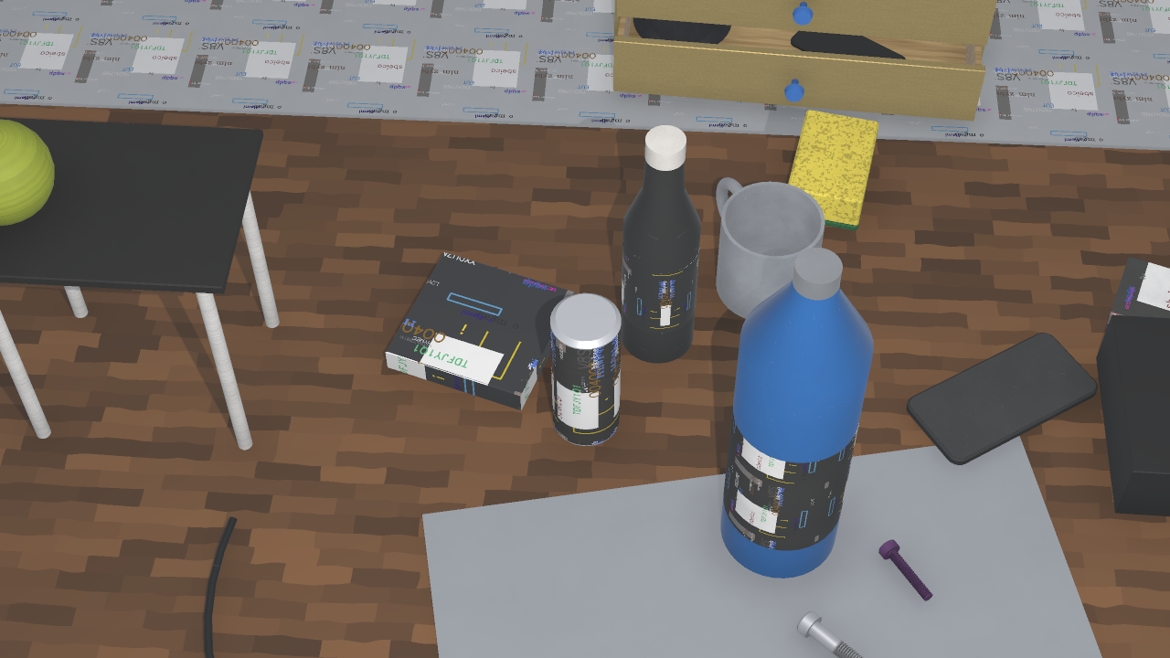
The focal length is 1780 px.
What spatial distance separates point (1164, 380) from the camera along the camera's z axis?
1375 mm

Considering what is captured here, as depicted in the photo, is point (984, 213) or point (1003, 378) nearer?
point (1003, 378)

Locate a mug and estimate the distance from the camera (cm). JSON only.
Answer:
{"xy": [763, 231], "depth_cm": 151.8}

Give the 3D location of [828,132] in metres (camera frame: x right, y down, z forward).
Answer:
(0.214, -0.173, 1.568)

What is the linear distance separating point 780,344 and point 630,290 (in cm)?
27.9

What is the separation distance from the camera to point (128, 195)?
1.286 meters

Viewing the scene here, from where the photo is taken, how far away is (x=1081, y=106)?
2.530m

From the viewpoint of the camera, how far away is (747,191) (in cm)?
147.1

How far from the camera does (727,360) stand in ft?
4.797

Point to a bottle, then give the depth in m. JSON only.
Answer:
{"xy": [794, 420], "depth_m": 1.173}

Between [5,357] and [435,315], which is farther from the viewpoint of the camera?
[435,315]

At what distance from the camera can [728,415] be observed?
4.686 ft

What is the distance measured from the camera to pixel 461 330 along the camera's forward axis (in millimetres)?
1455

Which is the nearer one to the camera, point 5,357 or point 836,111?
point 5,357

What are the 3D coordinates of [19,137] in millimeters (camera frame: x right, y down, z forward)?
(-391, -133, 1233)

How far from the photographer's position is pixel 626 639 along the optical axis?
4.272ft

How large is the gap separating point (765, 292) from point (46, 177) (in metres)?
0.570

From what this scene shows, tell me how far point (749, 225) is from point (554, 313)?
256mm

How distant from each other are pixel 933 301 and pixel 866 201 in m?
0.122
